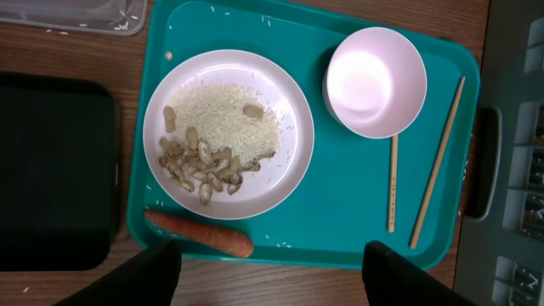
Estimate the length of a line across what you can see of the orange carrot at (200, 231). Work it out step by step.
True span ~ 12.7 cm
Opposite edges: (144, 213), (253, 249)
Apparent span = sqrt((253 - 144)**2 + (249 - 213)**2) = 115 px
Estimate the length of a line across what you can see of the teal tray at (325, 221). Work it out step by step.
True span ~ 40.9 cm
Opposite edges: (138, 116), (464, 160)
Apparent span = sqrt((464 - 138)**2 + (160 - 116)**2) = 329 px
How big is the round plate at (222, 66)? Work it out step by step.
True span ~ 18.6 cm
Opposite edges: (143, 134), (313, 134)
Apparent span = 313 - 143 = 170 px
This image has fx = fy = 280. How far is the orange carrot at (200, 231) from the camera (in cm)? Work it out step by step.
Distance from the camera = focal length * true span / apparent span = 280 * 12.7 / 115 = 30.9 cm
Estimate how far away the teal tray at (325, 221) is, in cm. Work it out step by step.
Distance from the camera = focal length * true span / apparent span = 280 * 40.9 / 329 = 34.8 cm
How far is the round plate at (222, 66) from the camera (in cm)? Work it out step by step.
Distance from the camera = focal length * true span / apparent span = 280 * 18.6 / 170 = 30.6 cm
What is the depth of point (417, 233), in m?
0.373
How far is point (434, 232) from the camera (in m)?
0.382
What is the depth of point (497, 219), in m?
0.346
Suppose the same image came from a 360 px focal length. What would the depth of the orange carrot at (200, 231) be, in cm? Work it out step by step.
Distance from the camera = focal length * true span / apparent span = 360 * 12.7 / 115 = 39.8 cm
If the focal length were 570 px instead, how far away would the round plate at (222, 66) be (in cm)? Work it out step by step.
Distance from the camera = focal length * true span / apparent span = 570 * 18.6 / 170 = 62.4 cm
